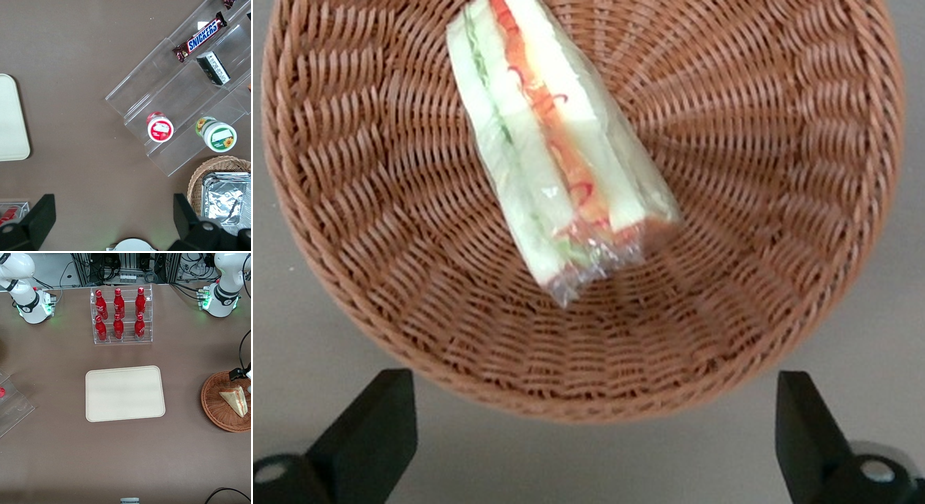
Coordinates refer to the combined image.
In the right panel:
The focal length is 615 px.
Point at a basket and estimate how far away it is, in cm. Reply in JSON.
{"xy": [771, 111], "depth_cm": 31.6}
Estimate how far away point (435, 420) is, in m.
0.375
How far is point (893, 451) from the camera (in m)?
0.382
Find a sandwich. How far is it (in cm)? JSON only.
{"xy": [555, 150], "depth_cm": 22.6}
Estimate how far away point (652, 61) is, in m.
0.309
